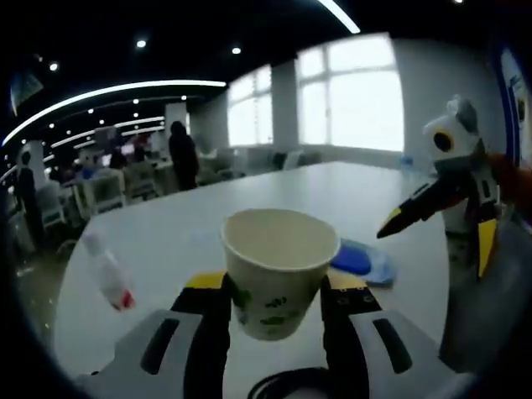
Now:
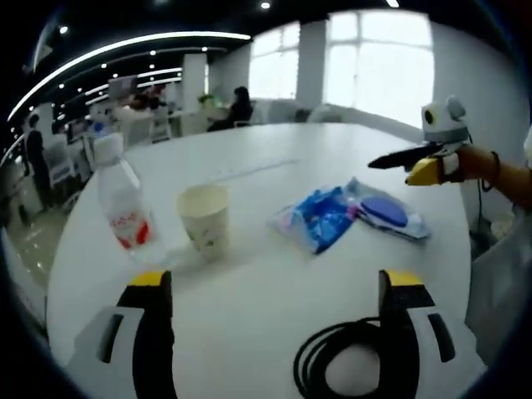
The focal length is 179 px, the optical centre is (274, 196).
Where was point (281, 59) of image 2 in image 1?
[256, 104]
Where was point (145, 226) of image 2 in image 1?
[128, 294]
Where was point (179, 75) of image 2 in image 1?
[162, 123]
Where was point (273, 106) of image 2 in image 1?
[252, 152]
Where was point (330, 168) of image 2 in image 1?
hidden
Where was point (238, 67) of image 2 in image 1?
[217, 115]
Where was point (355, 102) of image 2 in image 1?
[329, 138]
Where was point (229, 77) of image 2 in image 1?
[209, 126]
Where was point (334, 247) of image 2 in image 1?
hidden
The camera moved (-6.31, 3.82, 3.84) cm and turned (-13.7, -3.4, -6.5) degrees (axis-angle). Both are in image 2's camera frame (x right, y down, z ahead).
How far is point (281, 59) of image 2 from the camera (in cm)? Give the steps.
In image 1: (256, 104)
Lens distortion: too large to triangulate
Depth: about 287.5 cm
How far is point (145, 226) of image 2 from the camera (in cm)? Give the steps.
In image 1: (128, 294)
Lens distortion: too large to triangulate
Depth: about 14.4 cm
